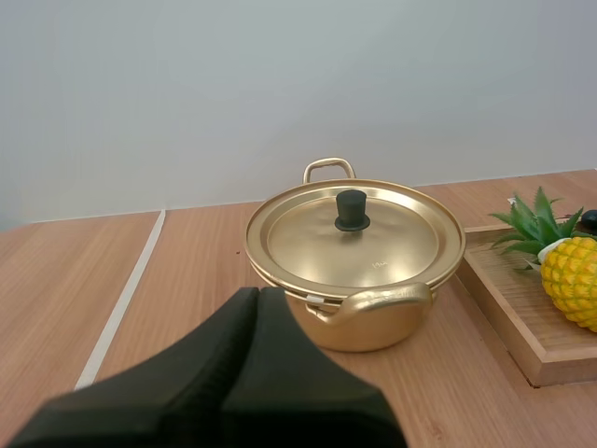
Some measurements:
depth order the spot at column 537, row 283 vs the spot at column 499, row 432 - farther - The spot at column 537, row 283.
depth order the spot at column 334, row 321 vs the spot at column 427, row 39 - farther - The spot at column 427, row 39.
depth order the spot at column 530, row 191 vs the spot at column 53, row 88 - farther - The spot at column 530, row 191.
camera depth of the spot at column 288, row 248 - 276 mm.
